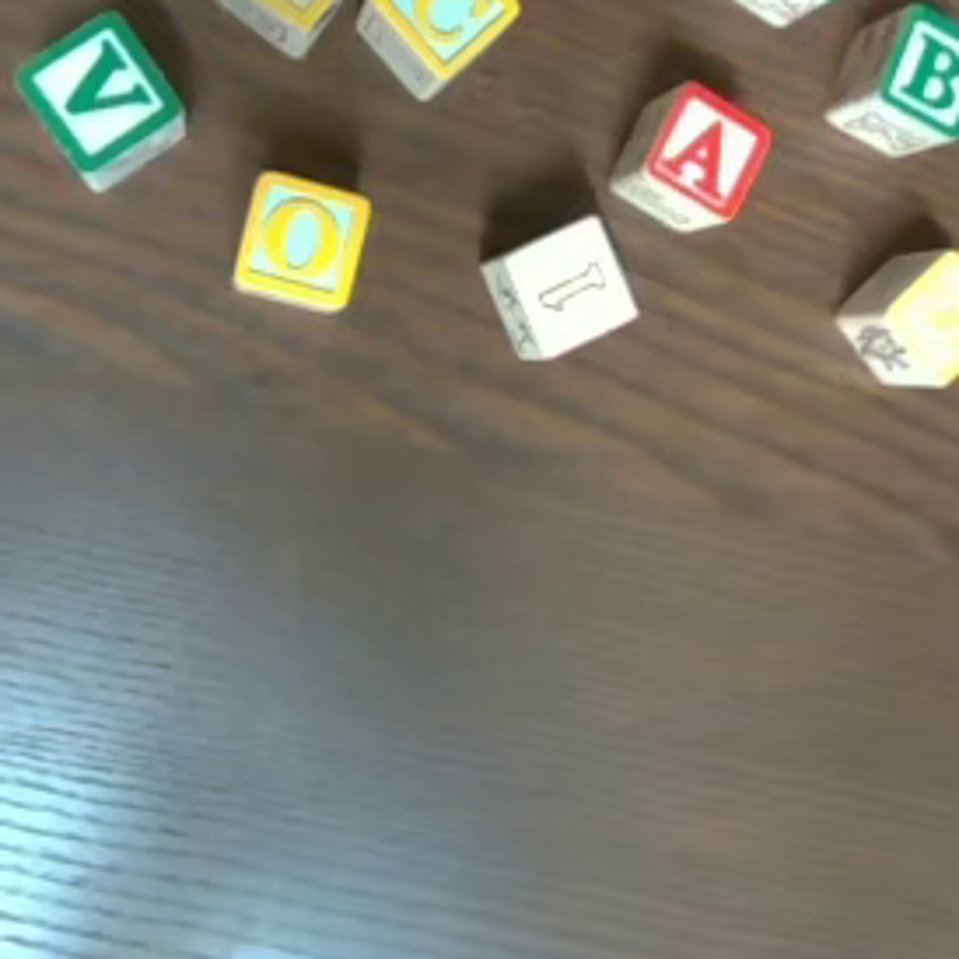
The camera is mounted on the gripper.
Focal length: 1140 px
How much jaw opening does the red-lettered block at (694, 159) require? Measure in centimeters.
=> Approximately 3.6 centimeters.
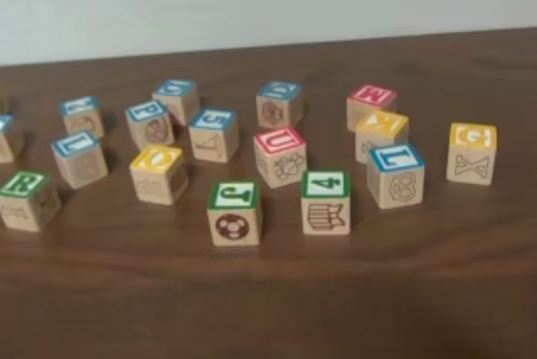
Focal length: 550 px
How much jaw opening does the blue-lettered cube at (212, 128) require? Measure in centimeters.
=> Approximately 3.7 centimeters.
